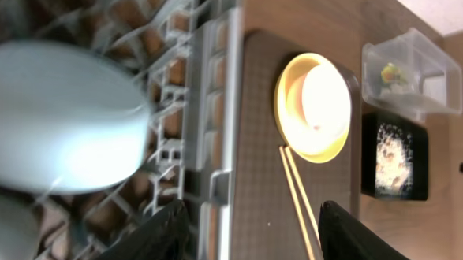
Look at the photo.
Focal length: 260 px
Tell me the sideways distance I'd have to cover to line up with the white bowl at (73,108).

left: 10.6 centimeters

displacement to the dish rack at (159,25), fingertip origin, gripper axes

left: 10.5 centimeters, up: 4.4 centimeters, forward: 24.6 centimeters

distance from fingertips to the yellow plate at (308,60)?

around 37.8 centimeters

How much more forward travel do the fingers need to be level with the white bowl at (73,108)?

around 7.1 centimeters

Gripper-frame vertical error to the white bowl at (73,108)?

up: 1.3 centimeters

